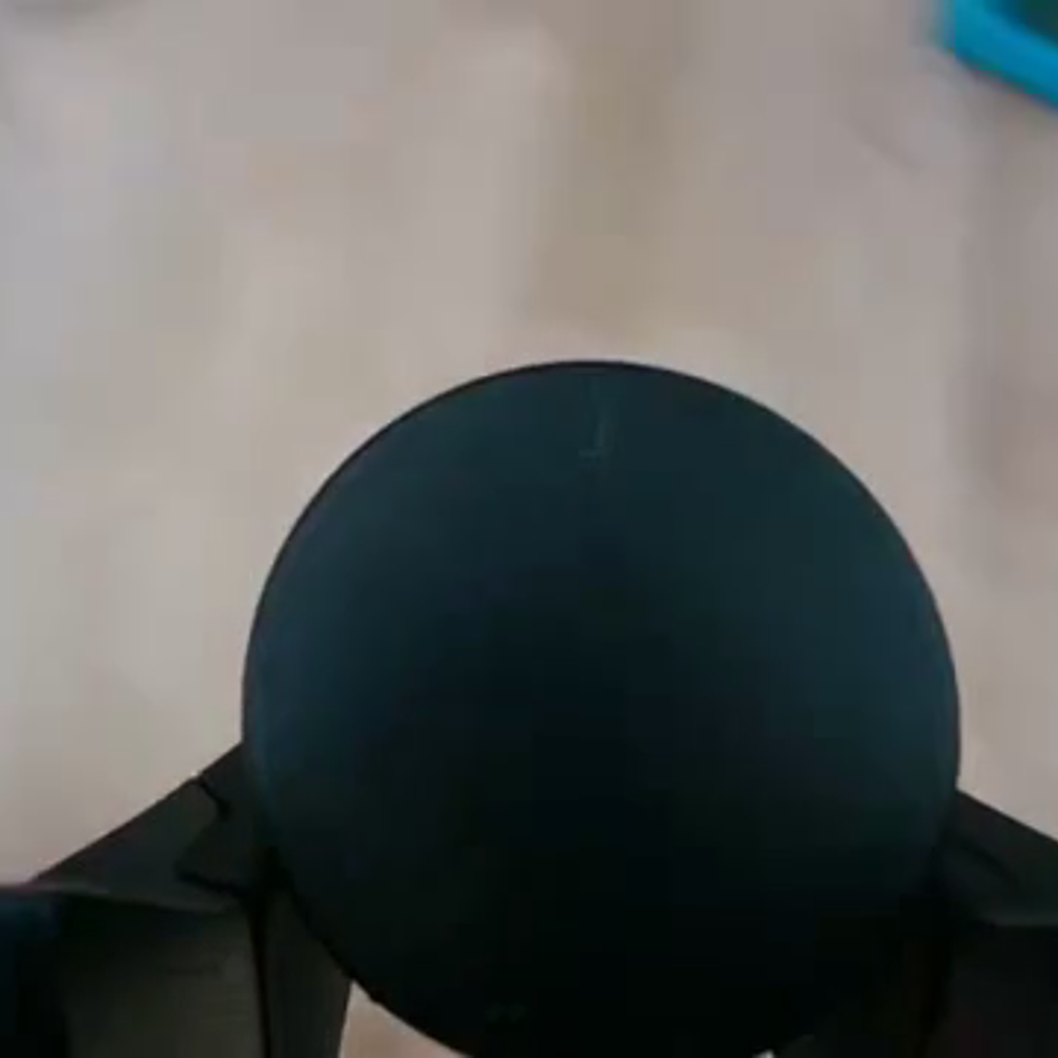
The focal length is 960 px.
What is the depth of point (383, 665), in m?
0.065
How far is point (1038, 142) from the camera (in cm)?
30.6
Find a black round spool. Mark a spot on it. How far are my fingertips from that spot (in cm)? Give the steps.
Where the fingertips would meet: pixel (534, 705), depth ≈ 11.0 cm
Black round spool: pixel (603, 718), depth ≈ 6.3 cm
Forward = object depth - fingertip depth = 6.3 - 11.0 = -4.7 cm
Right of the fingertips ≈ 0.0 cm
Down from the fingertips ≈ -0.7 cm
Straight-line distance = √(forward² + right² + down²) = √((-4.7)² + 0.0² + (-0.7)²) = 4.8 cm
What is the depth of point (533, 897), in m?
0.062
